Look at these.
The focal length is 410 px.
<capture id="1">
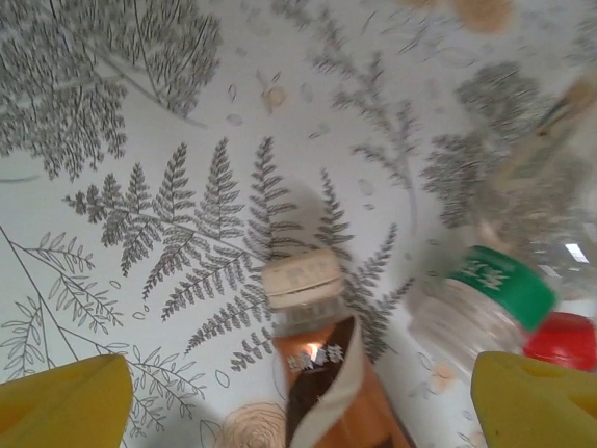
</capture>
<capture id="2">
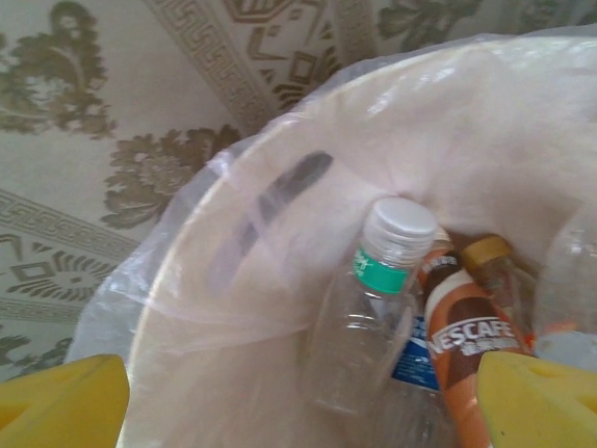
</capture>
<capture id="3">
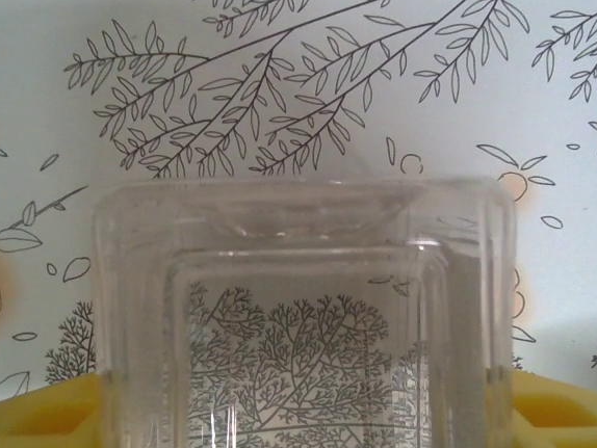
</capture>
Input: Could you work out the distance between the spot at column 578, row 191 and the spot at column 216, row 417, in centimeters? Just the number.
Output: 11.1
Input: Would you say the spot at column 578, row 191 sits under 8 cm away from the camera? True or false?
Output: false
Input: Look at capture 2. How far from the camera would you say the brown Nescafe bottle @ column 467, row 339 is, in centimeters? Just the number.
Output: 23.9
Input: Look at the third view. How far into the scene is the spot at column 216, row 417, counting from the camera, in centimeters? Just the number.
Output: 10.5
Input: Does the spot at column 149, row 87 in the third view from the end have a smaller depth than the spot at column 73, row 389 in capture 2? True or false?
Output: false
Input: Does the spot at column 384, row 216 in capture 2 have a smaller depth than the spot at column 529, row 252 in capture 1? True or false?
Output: false
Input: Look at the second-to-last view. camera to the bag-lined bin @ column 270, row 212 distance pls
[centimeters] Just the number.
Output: 19.9
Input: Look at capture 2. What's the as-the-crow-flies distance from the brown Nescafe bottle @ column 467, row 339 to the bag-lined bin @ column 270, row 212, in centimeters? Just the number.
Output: 14.1
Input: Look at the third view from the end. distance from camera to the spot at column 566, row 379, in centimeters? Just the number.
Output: 7.5
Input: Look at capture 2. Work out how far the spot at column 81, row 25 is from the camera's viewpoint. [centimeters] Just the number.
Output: 10.3
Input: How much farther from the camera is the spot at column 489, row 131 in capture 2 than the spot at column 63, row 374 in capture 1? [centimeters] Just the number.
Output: 10.9
